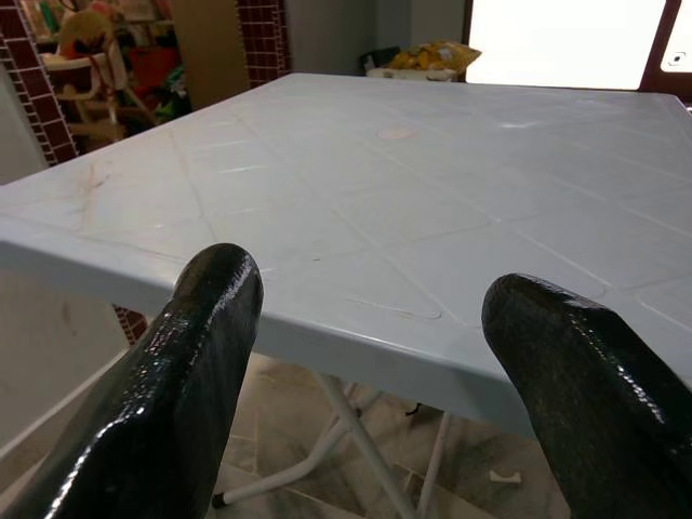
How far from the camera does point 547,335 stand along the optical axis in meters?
0.081

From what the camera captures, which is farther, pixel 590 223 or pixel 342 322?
pixel 590 223

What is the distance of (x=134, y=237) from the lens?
41.3cm

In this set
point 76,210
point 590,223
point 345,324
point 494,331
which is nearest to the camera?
point 494,331

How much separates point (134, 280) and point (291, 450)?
76.6 cm

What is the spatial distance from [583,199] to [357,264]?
0.767ft

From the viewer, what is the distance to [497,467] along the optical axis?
3.056 ft

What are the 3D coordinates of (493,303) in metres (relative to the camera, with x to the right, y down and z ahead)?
(0.033, 0.010, 0.102)

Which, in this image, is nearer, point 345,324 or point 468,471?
point 345,324

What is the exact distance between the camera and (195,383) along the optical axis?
0.063m

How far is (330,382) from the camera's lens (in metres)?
0.628

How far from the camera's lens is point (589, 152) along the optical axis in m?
0.521

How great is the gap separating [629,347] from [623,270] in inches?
11.46

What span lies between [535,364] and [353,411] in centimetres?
61.9

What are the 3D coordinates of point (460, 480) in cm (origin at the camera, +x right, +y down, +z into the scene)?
(22.8, 46.2, 91.5)

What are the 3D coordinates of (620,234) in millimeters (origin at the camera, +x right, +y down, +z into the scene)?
(220, -20, 360)

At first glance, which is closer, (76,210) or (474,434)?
(76,210)

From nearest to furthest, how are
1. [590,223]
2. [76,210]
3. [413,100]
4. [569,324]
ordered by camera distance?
[569,324] < [590,223] < [76,210] < [413,100]

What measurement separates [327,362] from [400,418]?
0.836 metres

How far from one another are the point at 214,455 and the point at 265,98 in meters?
0.908

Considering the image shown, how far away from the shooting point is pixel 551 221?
0.383 metres

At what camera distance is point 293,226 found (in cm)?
40.4

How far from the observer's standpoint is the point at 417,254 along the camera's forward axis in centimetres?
34.9
